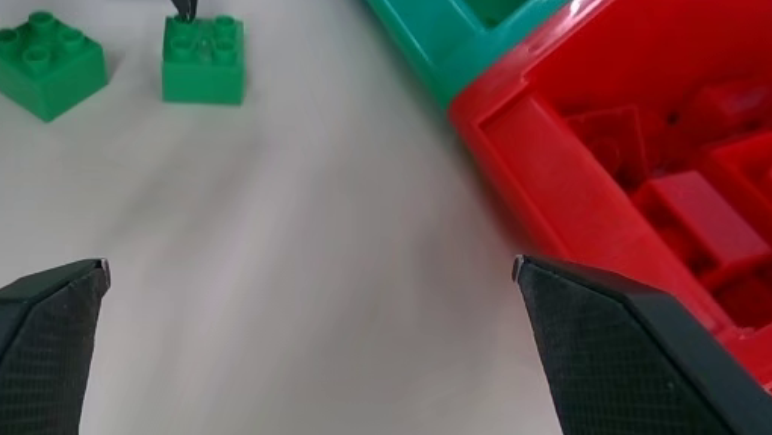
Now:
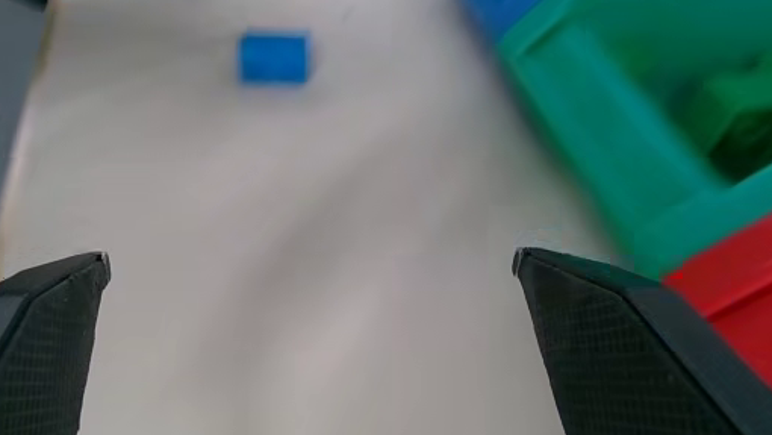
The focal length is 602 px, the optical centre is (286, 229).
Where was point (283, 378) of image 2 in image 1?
[161, 211]
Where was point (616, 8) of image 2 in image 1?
out of view
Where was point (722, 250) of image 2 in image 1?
[491, 77]
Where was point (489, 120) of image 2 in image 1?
[327, 5]
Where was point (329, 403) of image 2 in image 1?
[201, 226]
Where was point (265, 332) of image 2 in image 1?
[142, 178]
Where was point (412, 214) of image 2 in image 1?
[263, 81]
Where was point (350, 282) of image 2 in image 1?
[213, 136]
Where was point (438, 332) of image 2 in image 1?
[288, 168]
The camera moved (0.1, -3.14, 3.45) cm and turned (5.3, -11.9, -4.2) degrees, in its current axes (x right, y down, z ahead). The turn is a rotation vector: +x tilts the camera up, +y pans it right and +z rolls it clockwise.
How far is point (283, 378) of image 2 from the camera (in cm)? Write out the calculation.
Match in image 1: (161, 211)
Lens distortion: small
Corrected for the turn = (161, 211) rotated by (-5.3, 11.9, 4.2) degrees = (287, 262)
Shift in y = 262 - 378 = -116 px
Pixels from centre = 262 - 229 = 33 px
Depth = (focal length * move down - pixels from centre * move ahead) / shift = (602 * (-3.14) - 33 * 3.45) / (-116) = (-1890.28 - 113.85) / (-116) = -2004.13 / (-116) = 17.3 cm
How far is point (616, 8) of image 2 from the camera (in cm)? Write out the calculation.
Match in image 1: out of view, so can't triangulate
Depth ≈ 21.8 cm
